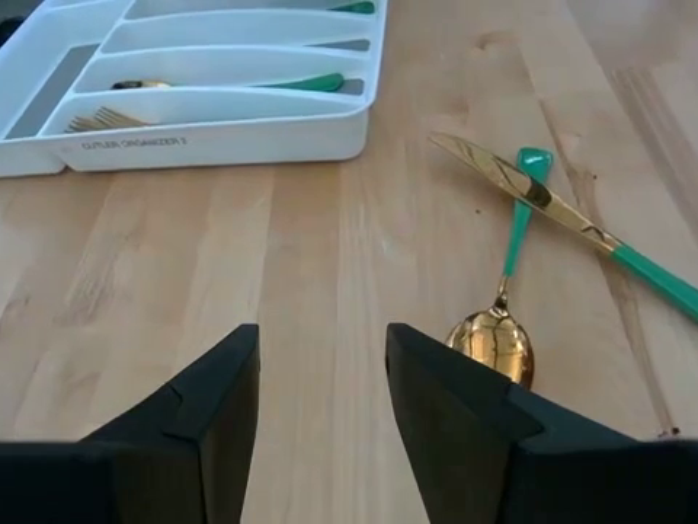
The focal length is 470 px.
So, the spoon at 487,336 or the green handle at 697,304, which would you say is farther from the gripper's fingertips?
The green handle

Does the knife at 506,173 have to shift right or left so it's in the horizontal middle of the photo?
Left

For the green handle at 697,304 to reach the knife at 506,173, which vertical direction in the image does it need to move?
Up

